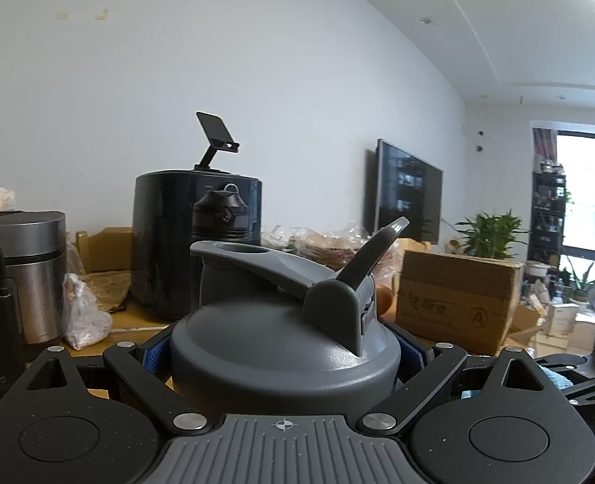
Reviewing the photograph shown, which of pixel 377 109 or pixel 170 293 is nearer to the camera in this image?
pixel 170 293

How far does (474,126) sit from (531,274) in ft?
5.402

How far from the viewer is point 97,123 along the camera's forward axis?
759mm

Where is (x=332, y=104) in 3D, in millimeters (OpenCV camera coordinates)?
(173, -657, 1436)

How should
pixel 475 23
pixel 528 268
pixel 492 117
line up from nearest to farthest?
pixel 475 23 < pixel 528 268 < pixel 492 117

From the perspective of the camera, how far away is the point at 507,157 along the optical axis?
2697 millimetres

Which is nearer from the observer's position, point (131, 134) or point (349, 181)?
point (131, 134)

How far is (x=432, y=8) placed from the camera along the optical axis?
1.513 metres

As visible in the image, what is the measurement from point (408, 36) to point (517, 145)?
1695 millimetres

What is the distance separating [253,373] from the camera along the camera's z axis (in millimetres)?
84

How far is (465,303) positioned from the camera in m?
0.534

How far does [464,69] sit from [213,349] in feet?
9.818

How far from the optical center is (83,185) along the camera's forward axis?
760 millimetres

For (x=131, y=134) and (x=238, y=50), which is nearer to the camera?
(x=131, y=134)

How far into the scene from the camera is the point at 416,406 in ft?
0.211

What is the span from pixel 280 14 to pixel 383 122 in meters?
0.868

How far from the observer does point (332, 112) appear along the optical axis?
1443mm

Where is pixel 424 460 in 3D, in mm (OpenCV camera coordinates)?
(25, 41, 46)

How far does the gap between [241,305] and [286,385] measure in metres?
0.033

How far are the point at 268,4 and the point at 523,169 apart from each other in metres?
2.859

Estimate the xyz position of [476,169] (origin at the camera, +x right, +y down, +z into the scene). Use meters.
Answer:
(1.867, -0.769, 2.911)

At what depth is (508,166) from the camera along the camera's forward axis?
2.702m

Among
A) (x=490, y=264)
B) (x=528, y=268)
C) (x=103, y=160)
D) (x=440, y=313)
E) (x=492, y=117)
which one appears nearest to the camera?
(x=490, y=264)
